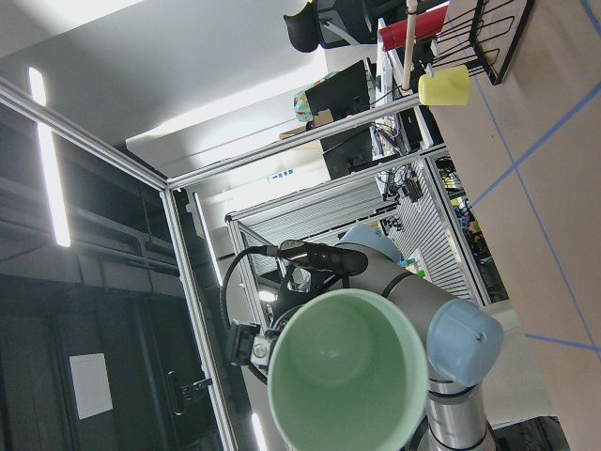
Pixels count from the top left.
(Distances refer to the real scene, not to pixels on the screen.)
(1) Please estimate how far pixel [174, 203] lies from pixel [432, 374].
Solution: Approx. 127.3 centimeters.
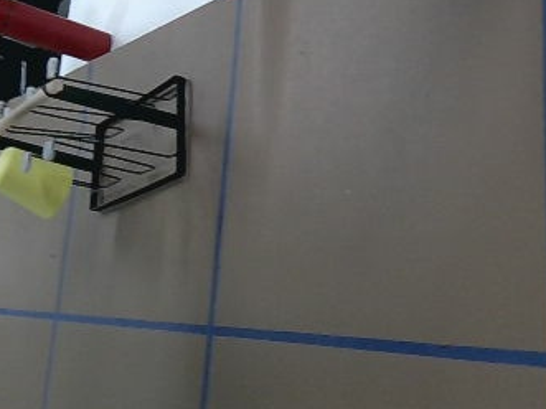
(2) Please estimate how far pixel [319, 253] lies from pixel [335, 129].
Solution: Approx. 11.8 centimeters.
